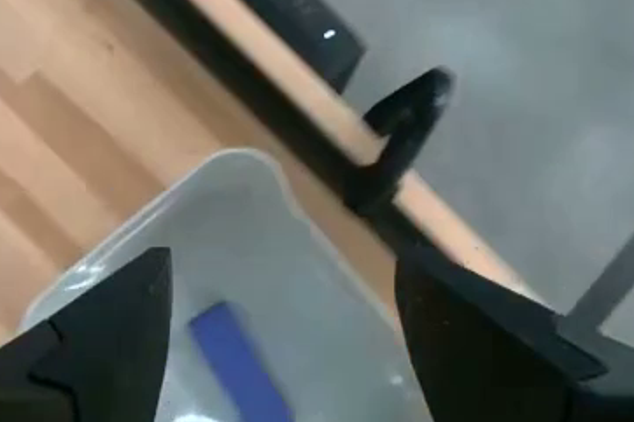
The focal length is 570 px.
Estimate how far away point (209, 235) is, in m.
0.332
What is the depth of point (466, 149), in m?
1.253
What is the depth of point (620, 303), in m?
1.246
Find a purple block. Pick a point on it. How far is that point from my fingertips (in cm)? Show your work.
Where the fingertips would meet: at (291, 269), depth ~ 10.9 cm
Purple block: at (240, 368), depth ~ 31.3 cm
Ahead = object depth - fingertip depth = 31.3 - 10.9 = 20.4 cm
Right of the fingertips ~ -0.8 cm
Down from the fingertips ~ 9.0 cm
Straight-line distance = sqrt(ahead**2 + right**2 + down**2) = sqrt(20.4**2 + (-0.8)**2 + 9.0**2) = 22.3 cm
